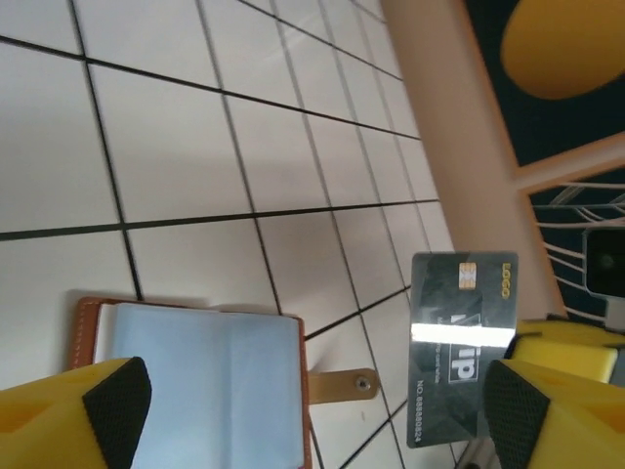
I wonder if the spot at pixel 399,281 is further away from the camera than the spot at pixel 297,433.
=> Yes.
Has the spot at pixel 284,448 got more than 60 cm of space between it and the camera?
=> No.
how far is it the spot at pixel 487,149 to the spot at pixel 284,448
Roughly is fine.
=> About 54 cm.
Which one is deeper in the image, the spot at pixel 487,149 or the spot at pixel 108,155?
=> The spot at pixel 487,149.
Has the spot at pixel 247,415 got more than 30 cm of space between it and the camera?
=> No.
Camera-to-spot at pixel 374,49 range? Roughly is fine.
=> About 56 cm.
Give an estimate of the distance between the spot at pixel 108,155 and the spot at pixel 374,49. Roughly is fine.
=> About 46 cm.
